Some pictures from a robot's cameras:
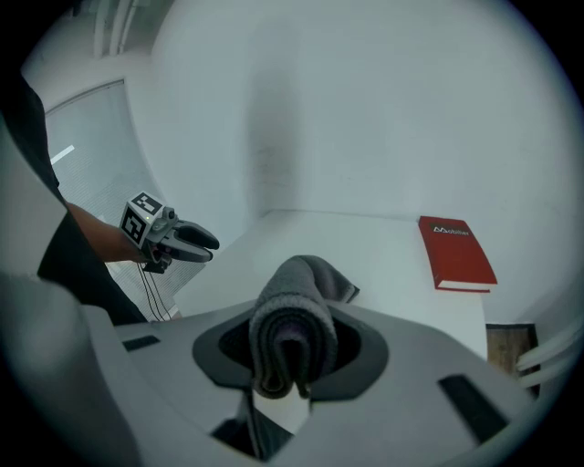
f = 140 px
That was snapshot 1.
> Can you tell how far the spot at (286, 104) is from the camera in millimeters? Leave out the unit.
390
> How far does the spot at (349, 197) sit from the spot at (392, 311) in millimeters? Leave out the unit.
399
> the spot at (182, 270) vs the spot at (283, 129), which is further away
spot at (182, 270)
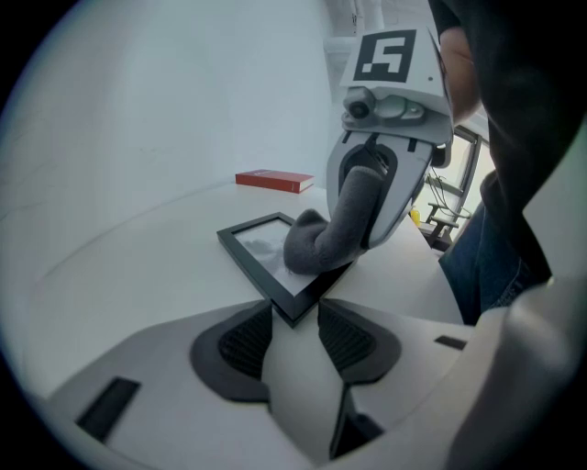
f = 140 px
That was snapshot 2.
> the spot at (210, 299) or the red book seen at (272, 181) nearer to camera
spot at (210, 299)
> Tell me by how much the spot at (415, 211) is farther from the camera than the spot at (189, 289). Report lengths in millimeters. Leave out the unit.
952
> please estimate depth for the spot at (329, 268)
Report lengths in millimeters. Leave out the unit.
118
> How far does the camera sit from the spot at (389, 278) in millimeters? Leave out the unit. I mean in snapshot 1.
272
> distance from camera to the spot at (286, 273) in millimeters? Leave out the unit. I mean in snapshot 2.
137
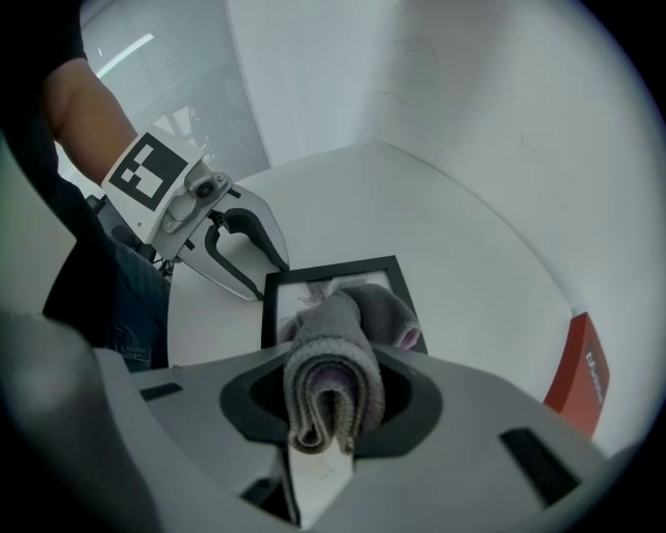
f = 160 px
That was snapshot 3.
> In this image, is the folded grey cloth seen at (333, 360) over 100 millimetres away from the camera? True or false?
False.
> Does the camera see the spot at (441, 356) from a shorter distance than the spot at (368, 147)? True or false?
True.
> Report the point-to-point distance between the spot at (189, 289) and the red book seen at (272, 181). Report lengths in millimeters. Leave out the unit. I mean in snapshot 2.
389
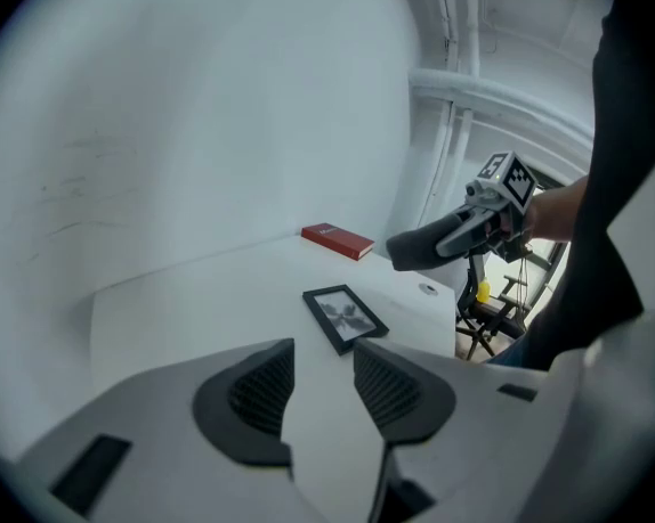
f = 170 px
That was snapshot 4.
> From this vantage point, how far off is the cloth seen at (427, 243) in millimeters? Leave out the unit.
236
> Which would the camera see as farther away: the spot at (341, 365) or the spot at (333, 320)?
spot at (333, 320)
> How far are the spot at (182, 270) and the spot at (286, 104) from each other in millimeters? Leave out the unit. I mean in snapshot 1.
1846
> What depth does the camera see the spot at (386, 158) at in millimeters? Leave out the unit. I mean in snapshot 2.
100
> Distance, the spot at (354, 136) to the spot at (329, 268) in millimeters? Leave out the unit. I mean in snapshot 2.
135
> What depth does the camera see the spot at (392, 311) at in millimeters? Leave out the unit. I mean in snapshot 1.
212
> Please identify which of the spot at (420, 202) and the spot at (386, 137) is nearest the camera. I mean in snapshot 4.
spot at (386, 137)
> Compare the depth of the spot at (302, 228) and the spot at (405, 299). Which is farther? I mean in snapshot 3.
spot at (302, 228)
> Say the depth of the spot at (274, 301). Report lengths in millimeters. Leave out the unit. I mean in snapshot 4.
337
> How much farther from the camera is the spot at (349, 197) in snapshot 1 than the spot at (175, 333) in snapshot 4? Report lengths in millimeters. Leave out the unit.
279
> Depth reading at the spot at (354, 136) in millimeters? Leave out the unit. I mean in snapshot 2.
119
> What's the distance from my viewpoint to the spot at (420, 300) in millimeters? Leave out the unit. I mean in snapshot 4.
443
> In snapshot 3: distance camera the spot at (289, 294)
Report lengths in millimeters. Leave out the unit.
171
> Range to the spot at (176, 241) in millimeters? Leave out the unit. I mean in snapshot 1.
217
